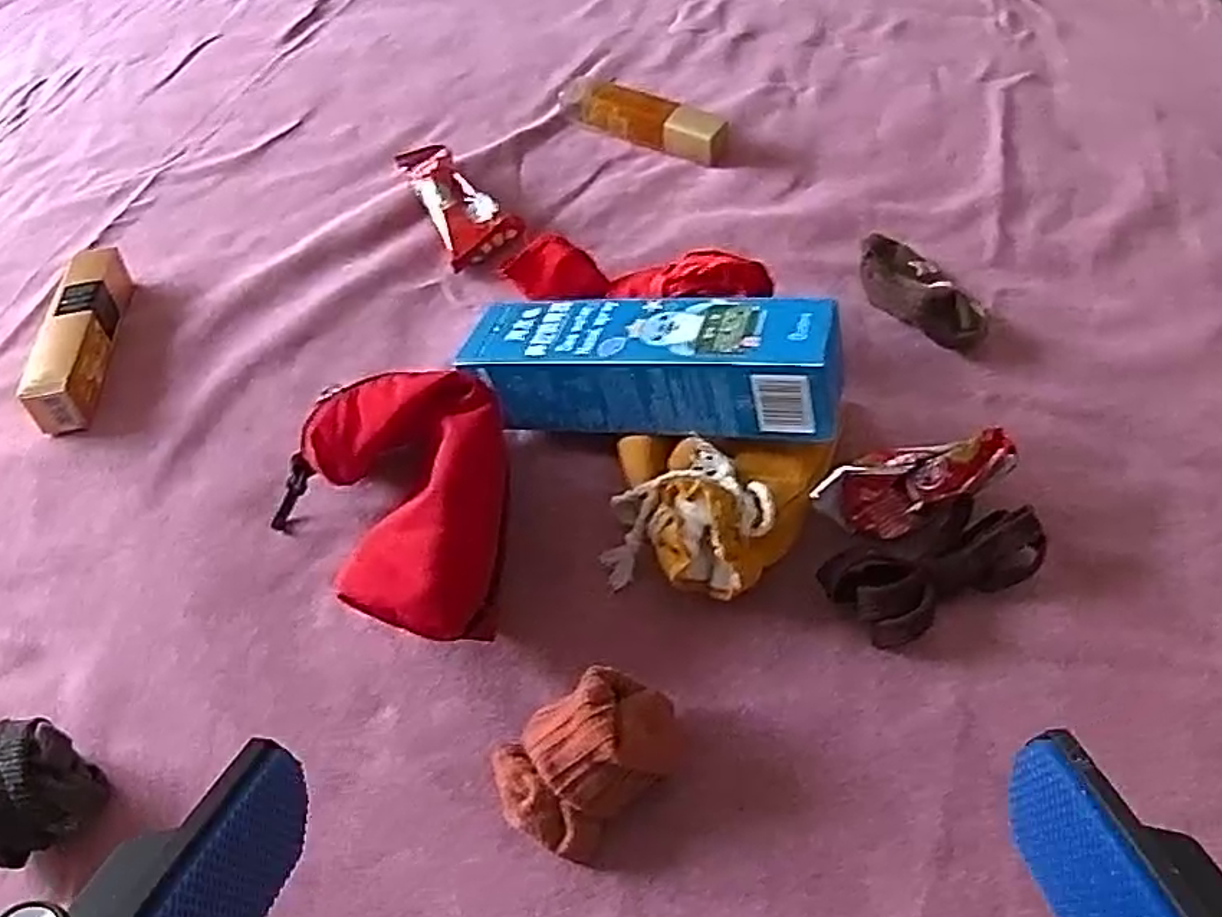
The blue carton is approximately 6.0 cm in width.
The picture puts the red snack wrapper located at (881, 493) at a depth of 38.9 cm.
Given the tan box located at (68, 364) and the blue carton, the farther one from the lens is the tan box.
